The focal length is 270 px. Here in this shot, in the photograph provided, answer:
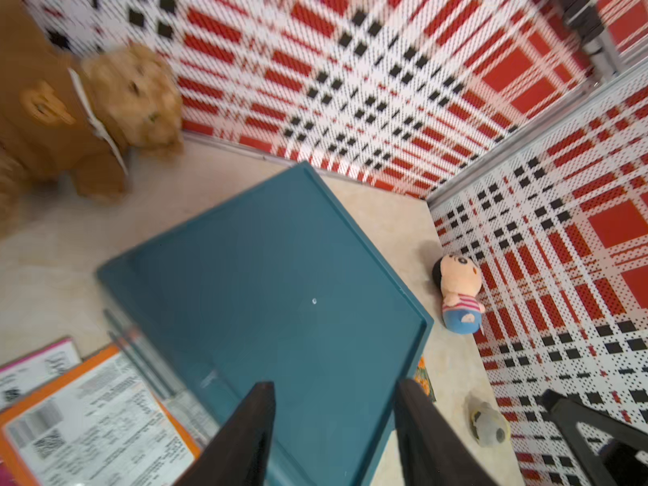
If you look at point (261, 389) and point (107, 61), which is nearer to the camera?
point (261, 389)

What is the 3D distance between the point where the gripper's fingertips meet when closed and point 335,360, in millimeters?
112

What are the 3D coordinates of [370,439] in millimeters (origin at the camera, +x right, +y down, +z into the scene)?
(33, 128, 190)

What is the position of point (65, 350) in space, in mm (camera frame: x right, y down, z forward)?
(-270, 105, 291)

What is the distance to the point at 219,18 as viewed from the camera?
36.4 centimetres

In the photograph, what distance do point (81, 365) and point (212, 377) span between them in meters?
0.240

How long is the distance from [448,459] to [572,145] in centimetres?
77.7

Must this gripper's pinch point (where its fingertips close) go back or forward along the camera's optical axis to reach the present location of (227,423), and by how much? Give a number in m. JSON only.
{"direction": "back", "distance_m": 0.022}

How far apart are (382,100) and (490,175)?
40.1 cm

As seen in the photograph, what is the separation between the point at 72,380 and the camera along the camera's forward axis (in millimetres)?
286

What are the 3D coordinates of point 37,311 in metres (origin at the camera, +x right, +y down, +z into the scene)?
(-0.300, 0.067, 0.293)

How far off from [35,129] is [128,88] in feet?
0.332

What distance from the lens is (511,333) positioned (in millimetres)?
660

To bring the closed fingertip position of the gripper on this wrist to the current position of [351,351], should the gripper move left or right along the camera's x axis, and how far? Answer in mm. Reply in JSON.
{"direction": "right", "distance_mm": 20}

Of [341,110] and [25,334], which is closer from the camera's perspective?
[25,334]

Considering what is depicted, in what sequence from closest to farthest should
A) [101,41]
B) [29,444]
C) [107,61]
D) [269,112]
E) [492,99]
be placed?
1. [29,444]
2. [107,61]
3. [101,41]
4. [269,112]
5. [492,99]

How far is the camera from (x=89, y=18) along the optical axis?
34.4 centimetres

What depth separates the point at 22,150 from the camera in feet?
0.906

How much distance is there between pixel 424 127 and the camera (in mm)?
600

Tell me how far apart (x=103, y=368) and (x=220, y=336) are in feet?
0.754

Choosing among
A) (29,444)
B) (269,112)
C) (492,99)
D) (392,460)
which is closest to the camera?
(29,444)

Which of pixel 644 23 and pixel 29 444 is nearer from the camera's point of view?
pixel 29 444

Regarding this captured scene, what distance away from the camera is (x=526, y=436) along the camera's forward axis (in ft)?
2.042

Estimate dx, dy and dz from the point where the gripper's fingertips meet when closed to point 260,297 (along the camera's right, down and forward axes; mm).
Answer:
(-47, -14, 99)

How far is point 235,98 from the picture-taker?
47.4 centimetres

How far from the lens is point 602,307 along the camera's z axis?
0.530 meters

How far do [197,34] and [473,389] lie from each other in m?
0.793
